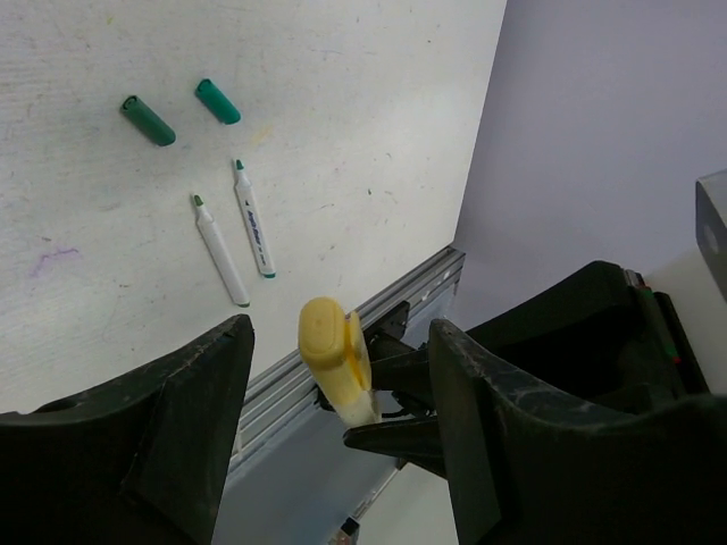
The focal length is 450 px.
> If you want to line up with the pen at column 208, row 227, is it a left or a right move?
left
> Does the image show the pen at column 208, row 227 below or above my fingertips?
above
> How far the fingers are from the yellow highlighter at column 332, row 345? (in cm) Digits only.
1.8
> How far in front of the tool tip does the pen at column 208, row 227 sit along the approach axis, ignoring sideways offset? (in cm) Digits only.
14.2
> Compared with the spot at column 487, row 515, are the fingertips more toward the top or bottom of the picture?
top
